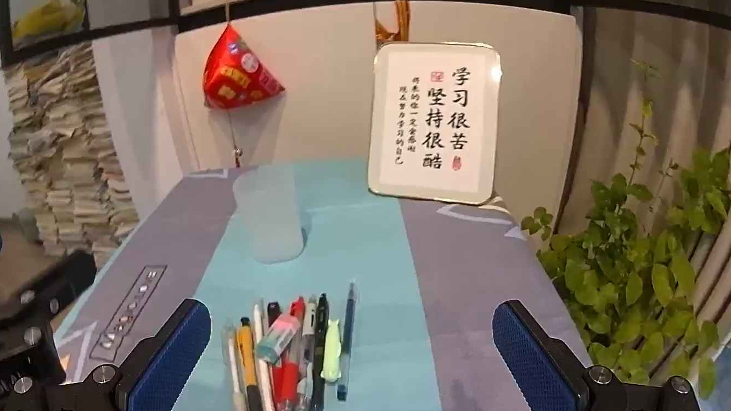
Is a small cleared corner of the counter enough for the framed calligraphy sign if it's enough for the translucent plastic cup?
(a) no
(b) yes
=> (a)
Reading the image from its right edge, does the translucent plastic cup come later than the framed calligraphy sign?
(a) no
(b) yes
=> (b)
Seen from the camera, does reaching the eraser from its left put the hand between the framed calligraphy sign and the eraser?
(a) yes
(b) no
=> (b)
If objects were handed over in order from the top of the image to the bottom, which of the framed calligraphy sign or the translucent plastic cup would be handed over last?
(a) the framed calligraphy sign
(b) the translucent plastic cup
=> (b)
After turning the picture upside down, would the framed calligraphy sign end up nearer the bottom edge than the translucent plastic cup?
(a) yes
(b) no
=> (a)
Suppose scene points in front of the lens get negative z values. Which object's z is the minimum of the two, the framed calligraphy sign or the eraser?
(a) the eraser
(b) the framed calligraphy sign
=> (b)
